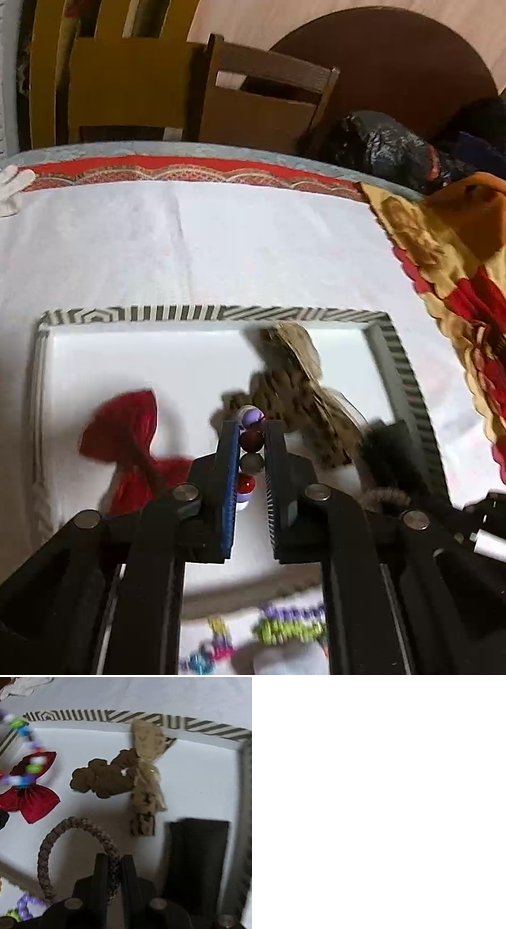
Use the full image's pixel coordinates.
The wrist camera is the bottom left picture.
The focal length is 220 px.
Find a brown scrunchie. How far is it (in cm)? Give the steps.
Location: (102, 778)
Edges: (71, 788), (137, 767)
Apparent size = sqrt((137 - 71)**2 + (788 - 767)**2) = 69 px
Physical size ~ 7.4 cm
Depth = focal length * physical size / apparent size = 220 * 7.4 / 69 = 23.6 cm
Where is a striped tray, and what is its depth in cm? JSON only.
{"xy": [251, 810], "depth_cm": 16.8}
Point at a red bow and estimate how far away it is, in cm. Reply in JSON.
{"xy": [29, 792], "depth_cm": 24.4}
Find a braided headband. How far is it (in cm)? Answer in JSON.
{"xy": [48, 846], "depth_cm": 13.5}
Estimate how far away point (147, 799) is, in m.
0.185
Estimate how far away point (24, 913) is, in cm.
18.1
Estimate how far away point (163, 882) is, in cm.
17.7
